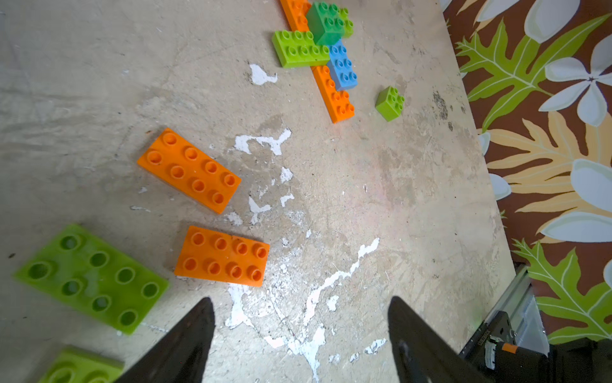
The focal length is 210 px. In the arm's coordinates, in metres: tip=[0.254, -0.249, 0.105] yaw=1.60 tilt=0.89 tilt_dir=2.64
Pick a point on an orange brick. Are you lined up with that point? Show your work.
Orange brick: pixel (173, 158)
Going straight down, the gripper lands at: (245, 285)
Error right in the picture ≈ -0.059 m
Error up in the picture ≈ 0.084 m
Picture right, in the arm's axes = (cos(yaw), sin(yaw)) = (cos(1.60), sin(1.60)) = (-0.029, 1.000)
Picture up, in the arm's axes = (-sin(yaw), cos(yaw)) = (-1.000, -0.029)
Move = error right × picture right + error up × picture up = -0.059 × (-0.029, 1.000) + 0.084 × (-1.000, -0.029) = (-0.082, -0.061) m
Goal = tip + move = (0.254, -0.249) + (-0.082, -0.061) = (0.172, -0.310) m
Length of the move = √((-0.082)² + (-0.061)²) = 0.102 m
Lined up (within 0.02 m)? 0.102 ≥ 0.02, so no
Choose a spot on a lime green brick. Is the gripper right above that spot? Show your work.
Lime green brick: pixel (77, 269)
Going straight down, the gripper lands at: (245, 285)
Error right in the picture ≈ -0.095 m
Error up in the picture ≈ 0.016 m
Picture right, in the arm's axes = (cos(yaw), sin(yaw)) = (cos(1.60), sin(1.60)) = (-0.029, 1.000)
Picture up, in the arm's axes = (-sin(yaw), cos(yaw)) = (-1.000, -0.029)
Move = error right × picture right + error up × picture up = -0.095 × (-0.029, 1.000) + 0.016 × (-1.000, -0.029) = (-0.013, -0.095) m
Goal = tip + move = (0.254, -0.249) + (-0.013, -0.095) = (0.241, -0.344) m
Length of the move = √((-0.013)² + (-0.095)²) = 0.096 m
Lined up (within 0.02 m)? 0.096 ≥ 0.02, so no
